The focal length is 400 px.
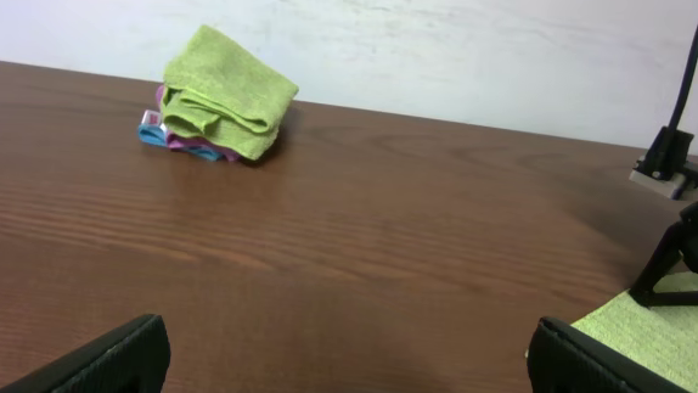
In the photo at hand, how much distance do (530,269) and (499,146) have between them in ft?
0.83

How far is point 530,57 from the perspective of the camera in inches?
23.07

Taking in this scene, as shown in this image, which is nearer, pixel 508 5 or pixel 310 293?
pixel 310 293

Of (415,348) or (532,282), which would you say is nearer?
(415,348)

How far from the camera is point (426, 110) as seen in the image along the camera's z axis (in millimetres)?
630

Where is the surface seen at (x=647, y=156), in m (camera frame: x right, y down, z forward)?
(0.244, -0.033, 0.322)

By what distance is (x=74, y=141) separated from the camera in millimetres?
435

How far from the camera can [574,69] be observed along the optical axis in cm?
59.4

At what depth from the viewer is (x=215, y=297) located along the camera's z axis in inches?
11.53

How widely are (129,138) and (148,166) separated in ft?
0.23

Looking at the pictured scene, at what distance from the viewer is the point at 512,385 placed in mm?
268

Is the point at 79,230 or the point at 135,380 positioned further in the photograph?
the point at 79,230

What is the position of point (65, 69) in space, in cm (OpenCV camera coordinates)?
(-43.0, -19.1, 58.8)

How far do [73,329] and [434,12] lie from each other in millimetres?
547

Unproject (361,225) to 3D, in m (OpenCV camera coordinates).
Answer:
(0.012, 0.028, 0.384)

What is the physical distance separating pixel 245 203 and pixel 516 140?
1.382 ft

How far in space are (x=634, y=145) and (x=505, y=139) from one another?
0.831 feet

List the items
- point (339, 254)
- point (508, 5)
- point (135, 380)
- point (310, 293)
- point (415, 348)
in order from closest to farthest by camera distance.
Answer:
point (135, 380) < point (415, 348) < point (310, 293) < point (339, 254) < point (508, 5)

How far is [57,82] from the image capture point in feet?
1.79

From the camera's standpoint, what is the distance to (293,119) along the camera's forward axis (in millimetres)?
552

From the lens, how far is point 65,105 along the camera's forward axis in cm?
49.8

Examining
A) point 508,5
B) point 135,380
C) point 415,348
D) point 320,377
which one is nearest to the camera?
point 135,380

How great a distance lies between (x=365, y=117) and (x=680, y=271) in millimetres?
405
